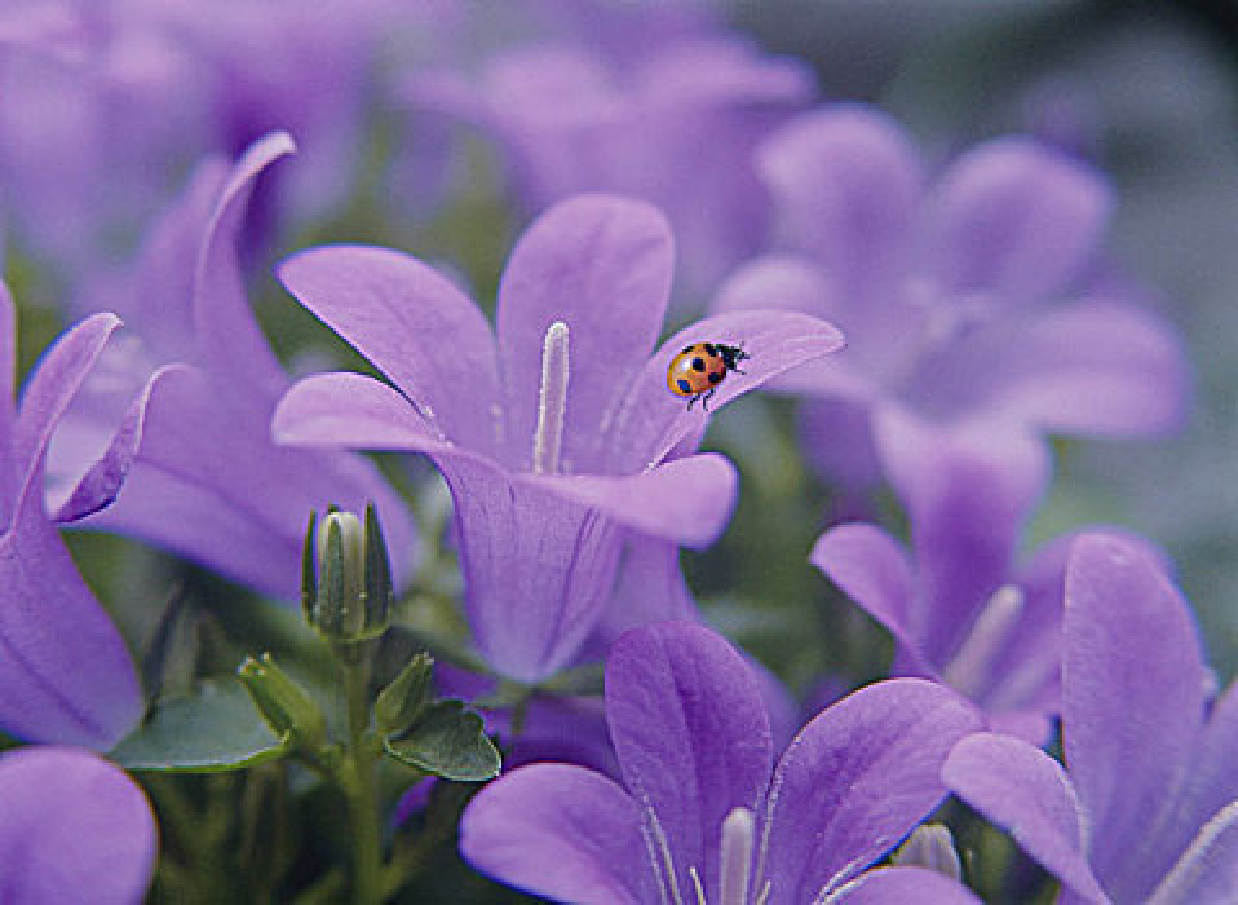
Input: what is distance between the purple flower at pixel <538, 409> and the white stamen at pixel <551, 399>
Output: 0.8 cm
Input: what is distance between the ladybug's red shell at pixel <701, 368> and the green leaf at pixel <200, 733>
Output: 3.3 cm
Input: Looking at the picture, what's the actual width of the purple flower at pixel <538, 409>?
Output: 2.8 cm
